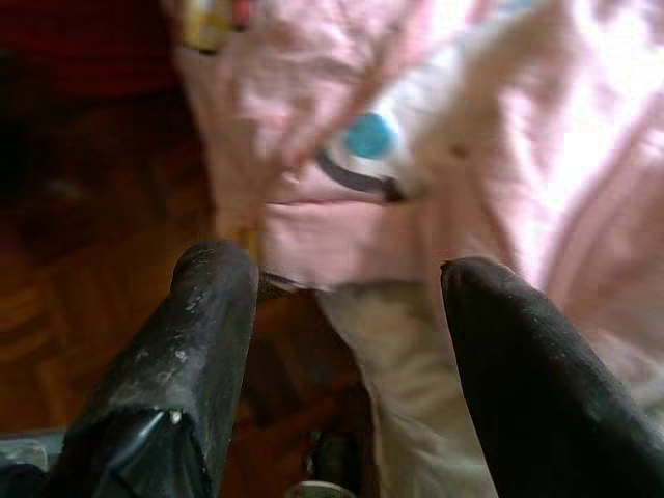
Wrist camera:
- How far is the point at column 596, row 284 from me, looking through this camera?
- 18.5 centimeters
- How far is the point at column 552, row 242 from me, looking through this camera?
- 18.8 centimeters
- How far is the point at column 483, row 198 from me, looking through this camera?
- 18.7 centimeters
- How far is the point at column 537, row 191 from me, looking through this camera?
- 18.4 centimeters
